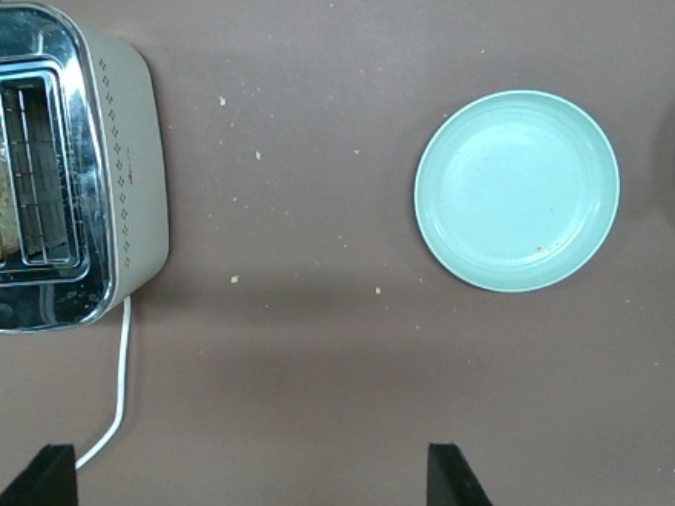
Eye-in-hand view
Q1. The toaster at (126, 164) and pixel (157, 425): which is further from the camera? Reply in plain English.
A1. Between the toaster at (126, 164) and pixel (157, 425), the greater distance from the camera belongs to pixel (157, 425).

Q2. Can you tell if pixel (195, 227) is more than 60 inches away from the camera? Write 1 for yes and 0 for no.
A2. 0

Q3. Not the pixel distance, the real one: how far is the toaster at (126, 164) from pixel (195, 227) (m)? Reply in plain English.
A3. The vector from the toaster at (126, 164) to pixel (195, 227) has a length of 0.148 meters.

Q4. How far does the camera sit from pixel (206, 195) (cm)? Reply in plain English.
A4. Seen from the camera, pixel (206, 195) lies at a depth of 60.7 centimeters.

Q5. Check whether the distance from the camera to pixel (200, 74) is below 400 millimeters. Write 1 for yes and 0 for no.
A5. 0

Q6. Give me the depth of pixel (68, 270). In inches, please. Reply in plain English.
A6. The distance between the lens and pixel (68, 270) is 17.2 inches.

